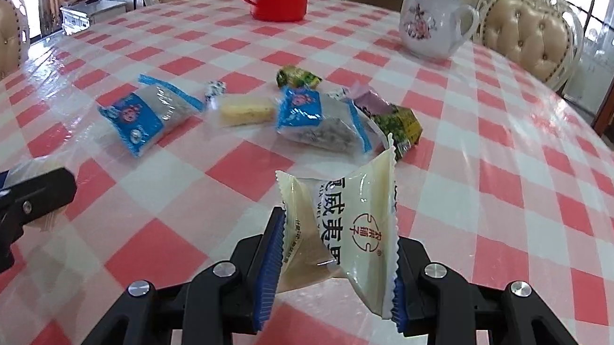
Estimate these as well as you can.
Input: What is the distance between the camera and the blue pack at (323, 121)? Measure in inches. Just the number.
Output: 9.7
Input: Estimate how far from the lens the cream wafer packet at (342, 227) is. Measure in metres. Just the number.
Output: 0.092
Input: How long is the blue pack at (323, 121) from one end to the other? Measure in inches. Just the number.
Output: 3.1
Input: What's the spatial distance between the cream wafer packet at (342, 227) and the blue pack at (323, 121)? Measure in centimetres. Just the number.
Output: 16.1
